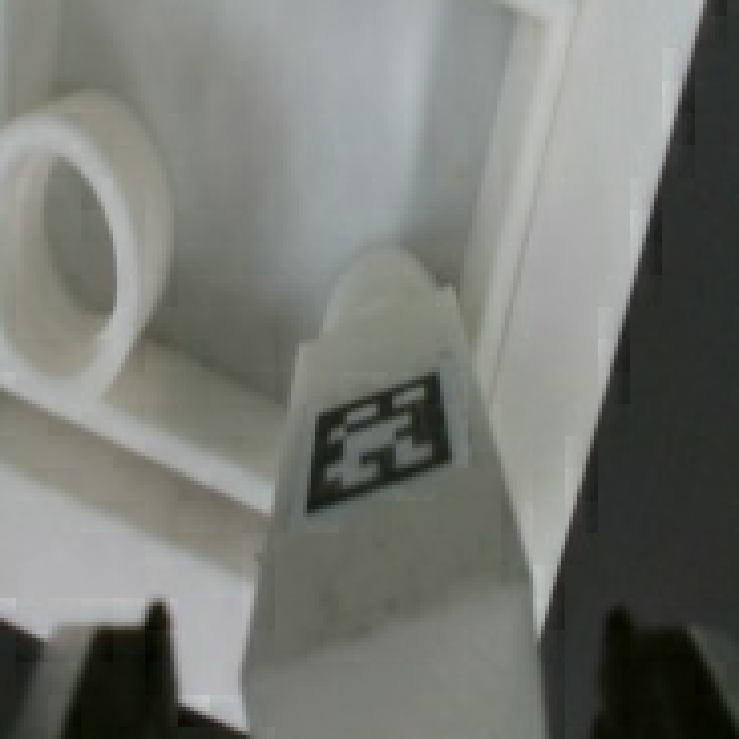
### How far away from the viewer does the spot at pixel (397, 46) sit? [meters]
0.141 m

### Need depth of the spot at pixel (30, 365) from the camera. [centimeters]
12.6 cm

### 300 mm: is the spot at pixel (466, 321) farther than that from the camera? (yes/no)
No

